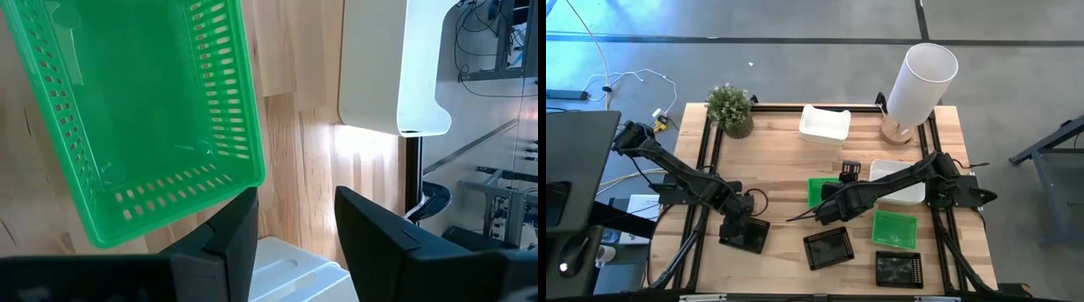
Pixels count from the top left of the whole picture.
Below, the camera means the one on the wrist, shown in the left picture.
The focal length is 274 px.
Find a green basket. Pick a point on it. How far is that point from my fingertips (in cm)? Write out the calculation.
Where the fingertips would meet: at (300, 198), depth ≈ 10.9 cm
Green basket: at (143, 110), depth ≈ 20.5 cm
Ahead = object depth - fingertip depth = 20.5 - 10.9 = 9.6 cm
Right of the fingertips ≈ -10.8 cm
Down from the fingertips ≈ -5.0 cm
Distance = √(ahead² + right² + down²) = √(9.6² + (-10.8)² + (-5.0)²) = 15.3 cm
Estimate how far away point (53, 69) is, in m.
0.153
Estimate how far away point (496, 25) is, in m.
2.634
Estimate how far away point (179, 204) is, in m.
0.177
